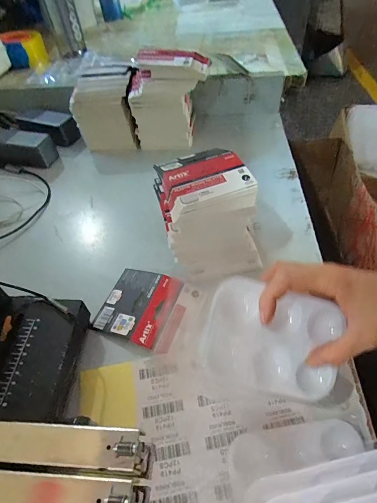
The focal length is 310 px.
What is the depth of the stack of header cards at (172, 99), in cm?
63.2
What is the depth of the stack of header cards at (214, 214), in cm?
43.7
